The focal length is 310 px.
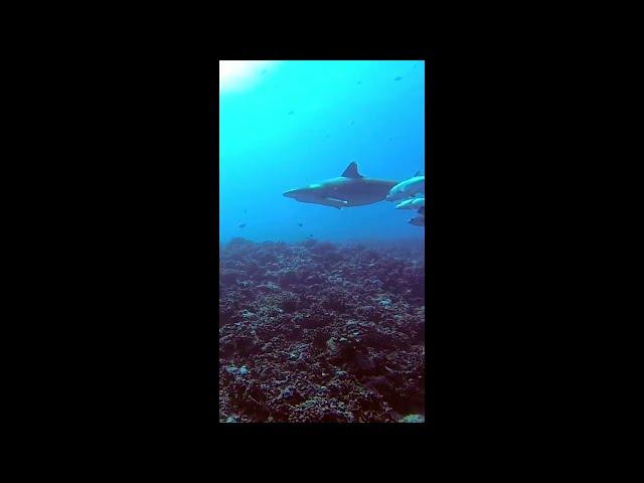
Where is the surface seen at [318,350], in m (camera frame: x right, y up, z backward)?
(-0.04, -1.10, -3.08)

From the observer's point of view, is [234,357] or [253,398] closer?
[253,398]

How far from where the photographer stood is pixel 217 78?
1481 millimetres

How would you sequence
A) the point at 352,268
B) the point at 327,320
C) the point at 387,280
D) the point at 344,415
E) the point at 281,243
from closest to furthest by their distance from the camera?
the point at 344,415 < the point at 327,320 < the point at 387,280 < the point at 352,268 < the point at 281,243

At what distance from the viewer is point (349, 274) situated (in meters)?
6.58

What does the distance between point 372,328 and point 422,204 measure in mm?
3516

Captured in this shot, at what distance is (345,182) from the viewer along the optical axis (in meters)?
7.23

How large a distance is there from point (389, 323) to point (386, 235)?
22.1 metres

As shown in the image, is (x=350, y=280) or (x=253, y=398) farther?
(x=350, y=280)

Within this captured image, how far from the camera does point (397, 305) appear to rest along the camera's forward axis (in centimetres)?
459

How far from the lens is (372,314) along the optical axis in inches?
153

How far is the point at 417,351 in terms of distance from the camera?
122 inches

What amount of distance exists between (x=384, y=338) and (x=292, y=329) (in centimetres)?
107

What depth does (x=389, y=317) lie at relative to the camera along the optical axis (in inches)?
151

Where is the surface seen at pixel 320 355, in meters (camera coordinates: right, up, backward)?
(-0.01, -1.11, -2.97)

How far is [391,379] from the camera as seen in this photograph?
263 centimetres

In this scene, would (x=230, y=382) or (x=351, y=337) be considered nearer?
(x=230, y=382)

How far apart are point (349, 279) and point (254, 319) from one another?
2667 mm

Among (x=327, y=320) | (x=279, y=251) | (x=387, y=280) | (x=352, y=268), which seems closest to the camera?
(x=327, y=320)

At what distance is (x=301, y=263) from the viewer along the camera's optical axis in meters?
7.91

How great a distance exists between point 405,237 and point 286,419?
1851 cm

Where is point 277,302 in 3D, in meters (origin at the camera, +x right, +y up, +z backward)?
(-0.67, -0.91, -4.60)

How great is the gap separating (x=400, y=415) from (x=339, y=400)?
0.48 meters
